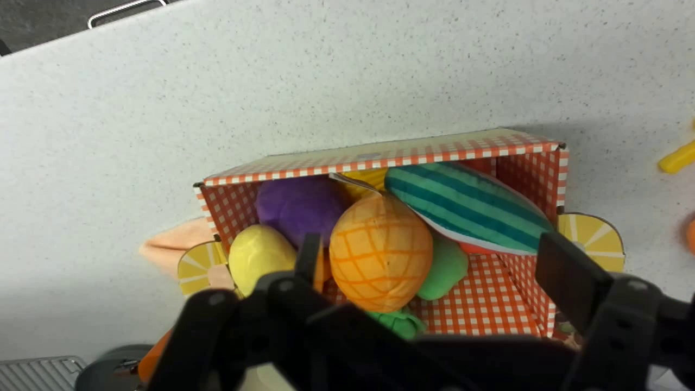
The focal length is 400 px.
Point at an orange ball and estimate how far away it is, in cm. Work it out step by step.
Pixel: (380, 248)
Endpoints: (336, 224), (422, 282)
Apparent span = √((422 - 336)² + (282 - 224)²) = 104 px
Real span ≈ 7.8 cm
Distance from the camera = focal length × real span / apparent span = 400 × 7.8 / 104 = 30.0 cm
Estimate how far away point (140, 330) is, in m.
0.56
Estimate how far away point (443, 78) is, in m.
0.34
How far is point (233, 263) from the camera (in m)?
0.31
